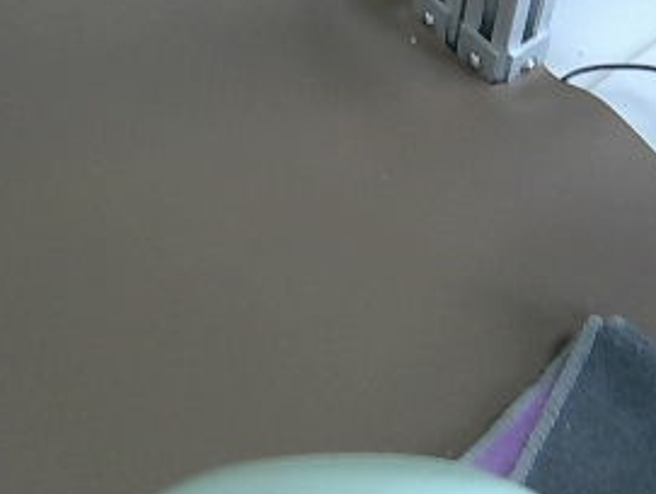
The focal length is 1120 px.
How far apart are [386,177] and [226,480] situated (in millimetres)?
403

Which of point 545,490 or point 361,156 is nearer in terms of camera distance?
point 545,490

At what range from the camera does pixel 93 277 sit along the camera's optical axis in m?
0.50

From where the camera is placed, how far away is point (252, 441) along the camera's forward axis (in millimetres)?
463

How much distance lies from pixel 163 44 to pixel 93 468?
224 mm

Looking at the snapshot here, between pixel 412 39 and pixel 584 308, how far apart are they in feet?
0.54

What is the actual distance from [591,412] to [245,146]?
7.79 inches

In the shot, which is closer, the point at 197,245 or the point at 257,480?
the point at 257,480

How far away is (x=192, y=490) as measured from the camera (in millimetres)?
130

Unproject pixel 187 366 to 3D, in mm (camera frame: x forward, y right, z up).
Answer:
(479, -60, -51)

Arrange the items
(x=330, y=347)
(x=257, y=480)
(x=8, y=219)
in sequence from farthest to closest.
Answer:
(x=8, y=219), (x=330, y=347), (x=257, y=480)

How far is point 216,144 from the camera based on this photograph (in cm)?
53.6

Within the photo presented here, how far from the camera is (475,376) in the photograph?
1.566ft

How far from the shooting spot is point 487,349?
48.3 cm

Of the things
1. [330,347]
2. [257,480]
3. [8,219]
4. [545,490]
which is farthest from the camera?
[8,219]

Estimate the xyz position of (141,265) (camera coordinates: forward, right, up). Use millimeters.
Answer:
(503, -84, -8)

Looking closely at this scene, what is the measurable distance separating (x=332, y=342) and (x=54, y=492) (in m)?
0.13

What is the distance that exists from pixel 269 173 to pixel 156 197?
0.180 ft

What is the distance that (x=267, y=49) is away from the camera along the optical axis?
22.27 inches

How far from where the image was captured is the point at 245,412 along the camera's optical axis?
469mm

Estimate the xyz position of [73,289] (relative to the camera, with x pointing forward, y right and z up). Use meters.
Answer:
(0.497, -0.114, -0.019)

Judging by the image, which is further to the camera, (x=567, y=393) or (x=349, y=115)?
(x=349, y=115)

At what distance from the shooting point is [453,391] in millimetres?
474
